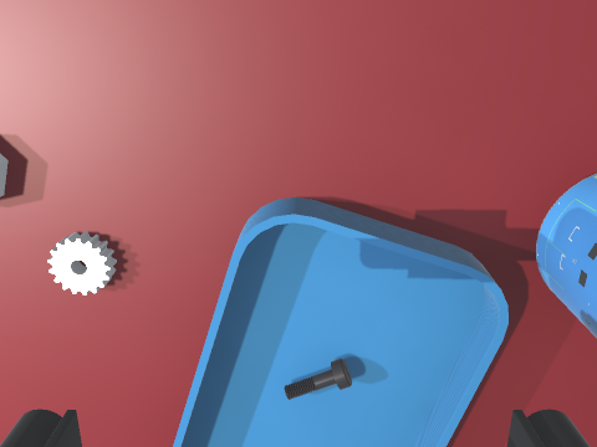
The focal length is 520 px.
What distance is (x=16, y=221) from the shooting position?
265 mm

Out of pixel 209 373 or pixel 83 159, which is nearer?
pixel 83 159

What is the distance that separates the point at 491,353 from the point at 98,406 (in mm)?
218

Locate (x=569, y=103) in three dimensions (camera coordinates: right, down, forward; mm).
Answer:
(122, -54, 238)

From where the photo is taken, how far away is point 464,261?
242 millimetres

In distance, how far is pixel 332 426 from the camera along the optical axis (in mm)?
297

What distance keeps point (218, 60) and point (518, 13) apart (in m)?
0.132

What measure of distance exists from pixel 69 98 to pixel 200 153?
66 mm

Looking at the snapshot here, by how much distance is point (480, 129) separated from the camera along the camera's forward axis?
243 mm

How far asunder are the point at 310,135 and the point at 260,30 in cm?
5.2

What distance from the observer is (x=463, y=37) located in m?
0.230

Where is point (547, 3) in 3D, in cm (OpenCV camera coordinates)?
(10.6, -9.4, 22.5)

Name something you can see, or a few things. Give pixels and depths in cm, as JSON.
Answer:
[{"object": "bolt", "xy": [321, 380], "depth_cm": 27.5}, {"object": "gear", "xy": [74, 268], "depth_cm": 26.4}, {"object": "tray", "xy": [352, 316], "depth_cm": 27.4}]

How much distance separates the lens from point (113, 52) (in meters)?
0.236

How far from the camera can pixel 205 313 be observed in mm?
279

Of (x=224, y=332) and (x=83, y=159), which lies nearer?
(x=83, y=159)

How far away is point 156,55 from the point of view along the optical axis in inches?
9.29
